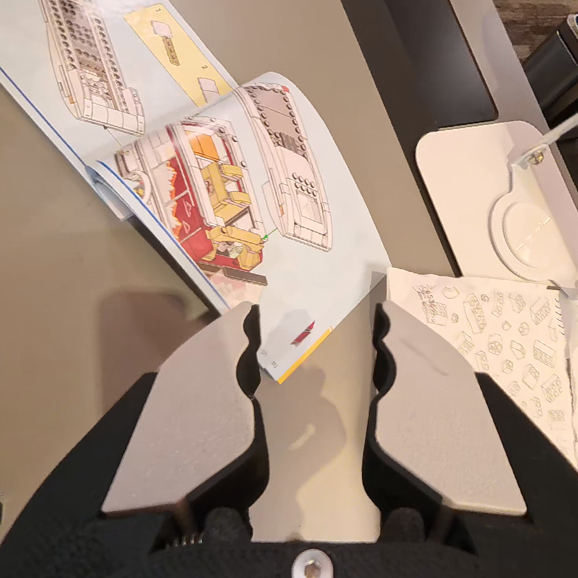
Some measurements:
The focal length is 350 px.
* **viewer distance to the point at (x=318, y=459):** 215 millimetres
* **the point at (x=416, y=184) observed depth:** 301 millimetres
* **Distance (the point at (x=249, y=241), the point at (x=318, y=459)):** 142 millimetres
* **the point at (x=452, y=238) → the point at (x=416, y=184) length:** 55 millimetres
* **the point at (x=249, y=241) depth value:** 209 millimetres
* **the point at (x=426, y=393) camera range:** 80 millimetres
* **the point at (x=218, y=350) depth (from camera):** 101 millimetres
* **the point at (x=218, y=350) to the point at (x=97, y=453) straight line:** 38 millimetres
